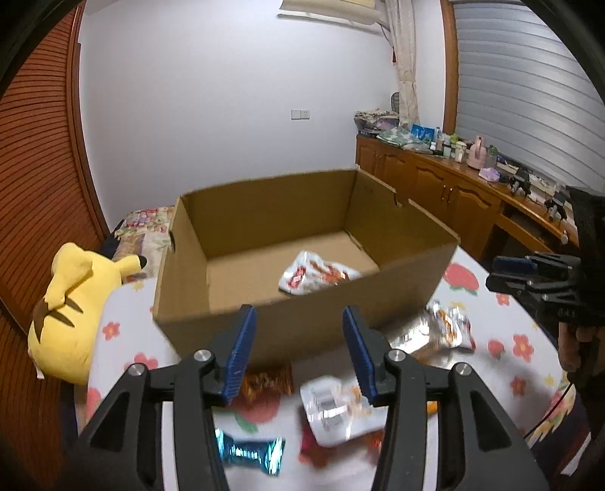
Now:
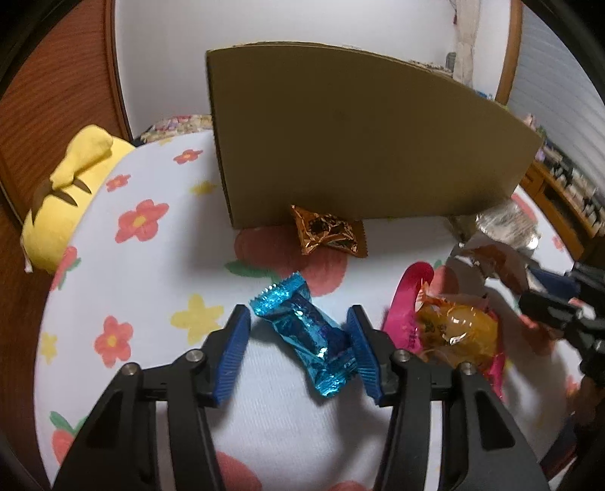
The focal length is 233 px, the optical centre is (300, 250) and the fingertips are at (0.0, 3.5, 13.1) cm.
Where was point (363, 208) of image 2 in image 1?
[294, 347]
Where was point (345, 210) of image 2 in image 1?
[280, 354]
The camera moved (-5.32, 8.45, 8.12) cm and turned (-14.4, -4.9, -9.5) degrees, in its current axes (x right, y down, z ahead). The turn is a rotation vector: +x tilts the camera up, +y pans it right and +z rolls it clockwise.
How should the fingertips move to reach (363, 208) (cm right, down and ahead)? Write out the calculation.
Same point in image 1: (294, 347)
Lens distortion: too large to triangulate
Depth ≈ 16.6 cm
Right of the camera ≈ 4.6 cm
Down from the camera ≈ -3.1 cm
From the fingertips = (right, down, depth) − fingertips = (4.6, -3.1, 16.6) − (0.0, 3.5, 13.1) = (4.6, -6.6, 3.5) cm
If I closed now, would that point be between the fingertips? no
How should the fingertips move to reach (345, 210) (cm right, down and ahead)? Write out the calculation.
Same point in image 1: (280, 354)
Lens distortion: too large to triangulate
Depth ≈ 16.5 cm
Right of the camera = (x − centre x) × depth / focal length = (345 − 300) × 16.5 / 233 = 3.2 cm
Down from the camera = (y − centre y) × depth / focal length = (210 − 250) × 16.5 / 233 = -2.8 cm
From the fingertips = (right, down, depth) − fingertips = (3.2, -2.8, 16.5) − (0.0, 3.5, 13.1) = (3.2, -6.3, 3.4) cm
If I closed now, would that point be between the fingertips? no
